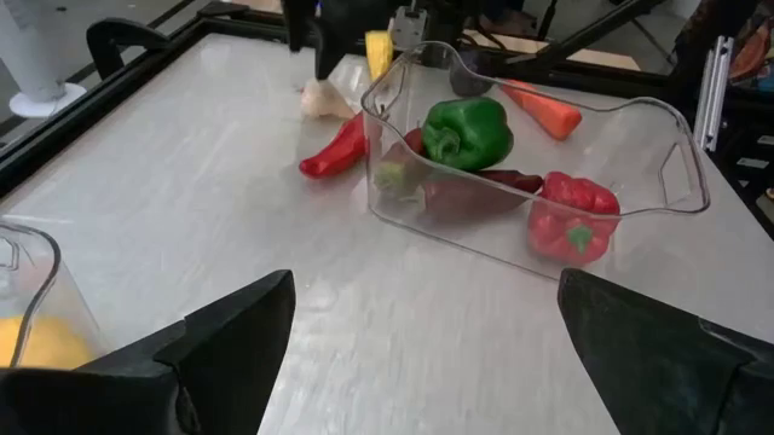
<question>I need to point straight at the green pepper at pixel [466, 133]. How much left/right, how much up/down? Round it. Tell me briefly.</question>
<answer>Approximately 5 cm right and 1 cm up.</answer>
<question>In the approach direction, what's the distance between the fingertips and the green pepper at pixel [466, 133]? Round it. Tell me briefly.</question>
<answer>The green pepper at pixel [466, 133]: 24 cm.</answer>
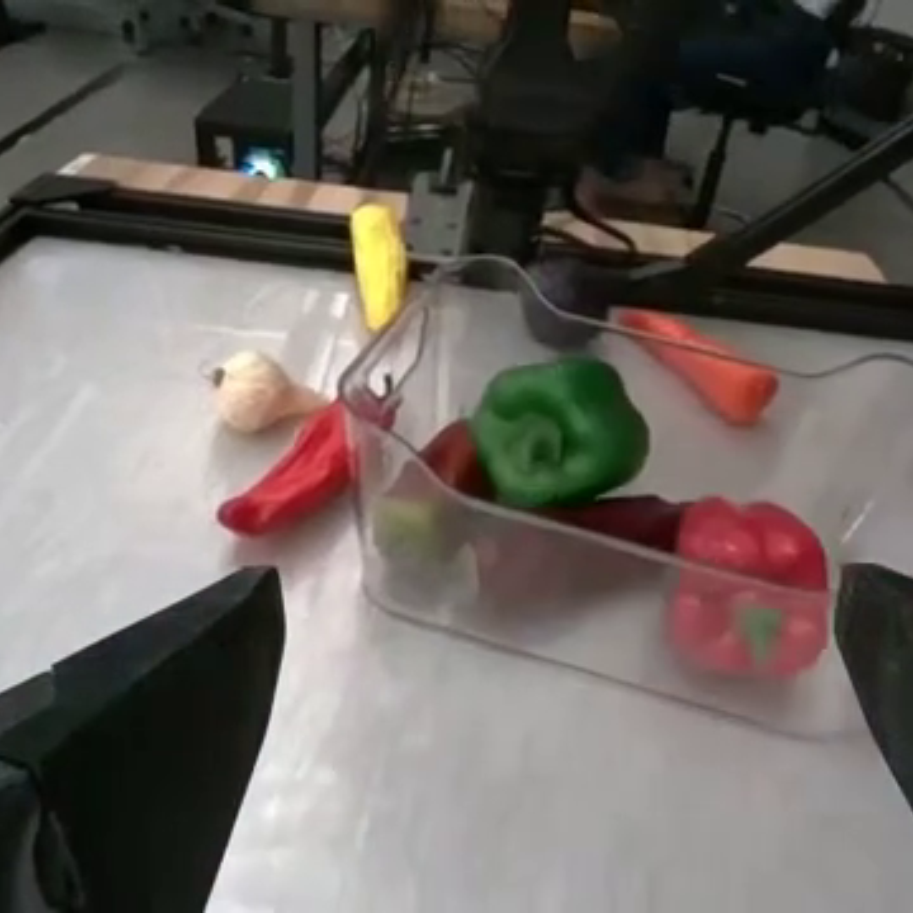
<question>In the approach direction, what's the distance between the fingertips and the green pepper at pixel [559, 422]? Round it. Tell me briefly.</question>
<answer>The green pepper at pixel [559, 422]: 26 cm.</answer>
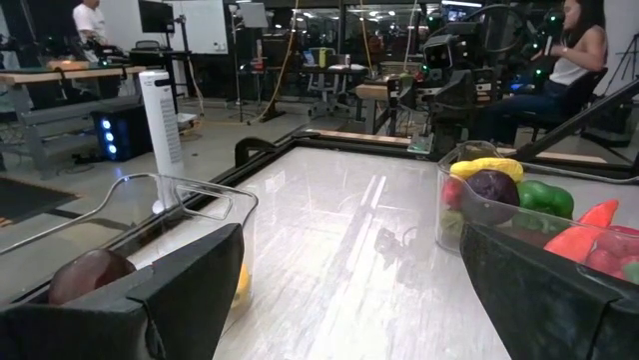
<question>In the approach direction, what's the distance between the fingertips and the green pepper at pixel [544, 199]? Round it. Tell me briefly.</question>
<answer>The green pepper at pixel [544, 199]: 27 cm.</answer>
